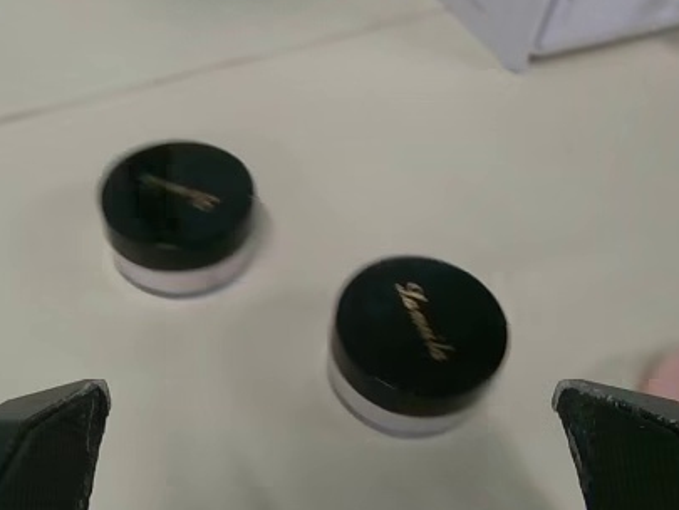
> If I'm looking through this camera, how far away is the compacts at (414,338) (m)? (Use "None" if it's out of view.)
0.195
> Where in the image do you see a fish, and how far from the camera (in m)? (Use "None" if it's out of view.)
None
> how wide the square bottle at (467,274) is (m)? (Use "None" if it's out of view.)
None
